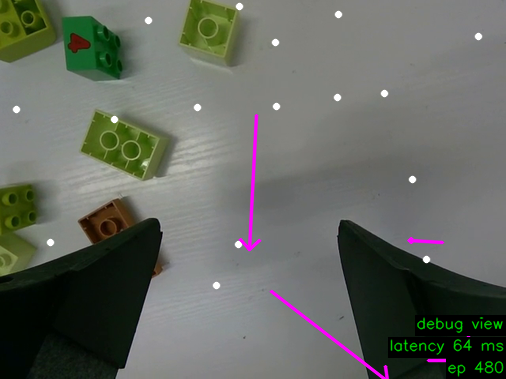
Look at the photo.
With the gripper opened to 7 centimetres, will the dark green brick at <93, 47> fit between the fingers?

yes

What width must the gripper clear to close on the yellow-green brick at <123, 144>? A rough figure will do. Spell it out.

three centimetres

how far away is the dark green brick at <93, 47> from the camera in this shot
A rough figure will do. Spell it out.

nineteen centimetres

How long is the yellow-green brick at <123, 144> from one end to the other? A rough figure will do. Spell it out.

five centimetres

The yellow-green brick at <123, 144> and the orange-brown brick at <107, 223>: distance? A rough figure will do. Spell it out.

six centimetres

